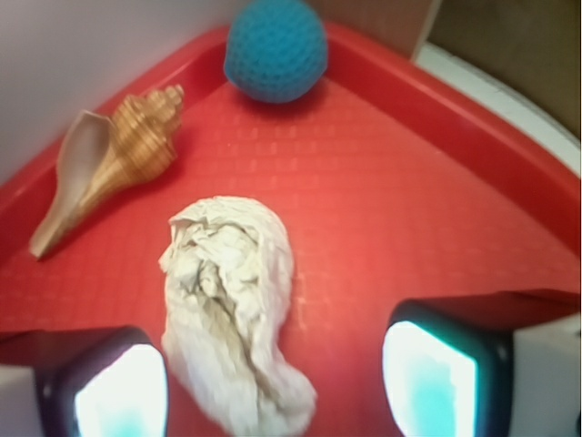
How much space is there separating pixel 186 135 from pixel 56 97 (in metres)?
0.053

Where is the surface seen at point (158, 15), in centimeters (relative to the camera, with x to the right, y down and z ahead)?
(-4.9, -8.7, 11.9)

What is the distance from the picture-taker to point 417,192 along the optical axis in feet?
0.384

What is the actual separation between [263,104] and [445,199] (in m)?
0.088

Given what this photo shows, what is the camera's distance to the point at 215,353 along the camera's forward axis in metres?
0.077

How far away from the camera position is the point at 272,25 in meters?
0.106

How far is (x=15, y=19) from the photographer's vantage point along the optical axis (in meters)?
0.086

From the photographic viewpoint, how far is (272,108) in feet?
0.445

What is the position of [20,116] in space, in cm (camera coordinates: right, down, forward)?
(-9.8, -4.1, 10.6)

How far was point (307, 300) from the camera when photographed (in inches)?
4.11

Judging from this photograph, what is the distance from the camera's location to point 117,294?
109 millimetres

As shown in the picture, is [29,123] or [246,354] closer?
[246,354]

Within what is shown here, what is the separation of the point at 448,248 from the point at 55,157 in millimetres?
156

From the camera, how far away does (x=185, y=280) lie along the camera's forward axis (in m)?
0.082

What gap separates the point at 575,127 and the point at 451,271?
110mm

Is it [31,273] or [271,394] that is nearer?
[271,394]

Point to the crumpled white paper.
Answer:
[232, 309]

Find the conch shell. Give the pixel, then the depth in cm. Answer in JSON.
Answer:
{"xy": [110, 163], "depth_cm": 10.6}
